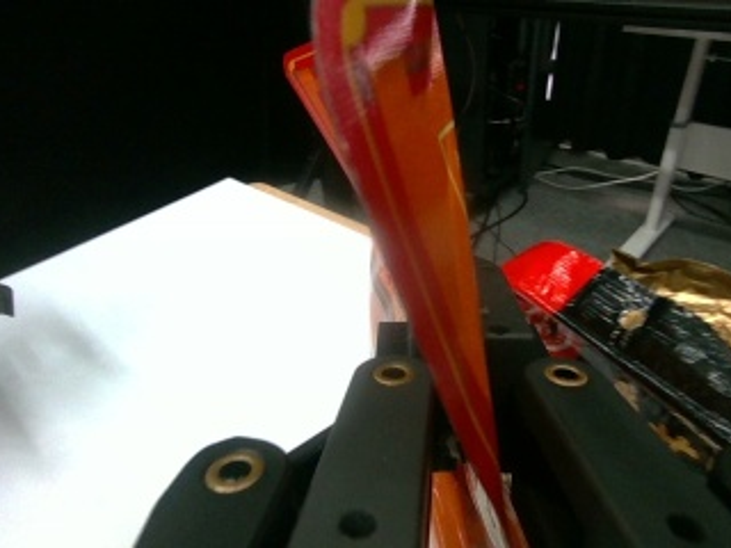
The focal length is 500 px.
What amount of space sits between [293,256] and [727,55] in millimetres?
1500

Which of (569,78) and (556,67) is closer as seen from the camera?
(556,67)

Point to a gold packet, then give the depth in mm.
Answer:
(716, 297), 233 mm

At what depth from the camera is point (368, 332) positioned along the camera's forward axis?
19.29 inches

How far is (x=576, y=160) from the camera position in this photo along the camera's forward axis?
6.955ft

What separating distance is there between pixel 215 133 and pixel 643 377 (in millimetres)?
1528

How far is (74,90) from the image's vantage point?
1.198m

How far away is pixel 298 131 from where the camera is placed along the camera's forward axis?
5.718 feet

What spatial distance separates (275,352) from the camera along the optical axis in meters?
0.480

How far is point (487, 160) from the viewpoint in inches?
69.91

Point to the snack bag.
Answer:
(421, 215)

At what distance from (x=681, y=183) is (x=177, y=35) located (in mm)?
1826

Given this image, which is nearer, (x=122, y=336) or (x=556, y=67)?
(x=122, y=336)

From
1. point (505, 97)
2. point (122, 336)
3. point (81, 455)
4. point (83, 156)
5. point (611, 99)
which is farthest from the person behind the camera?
point (611, 99)

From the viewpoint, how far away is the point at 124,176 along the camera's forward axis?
136.0 cm

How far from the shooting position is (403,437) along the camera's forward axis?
0.060m

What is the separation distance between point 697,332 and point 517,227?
1.661m

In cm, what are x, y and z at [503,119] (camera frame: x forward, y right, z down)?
(178.5, 50.8, -56.5)

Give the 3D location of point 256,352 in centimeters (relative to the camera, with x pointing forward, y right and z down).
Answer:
(48.3, -10.2, 7.5)
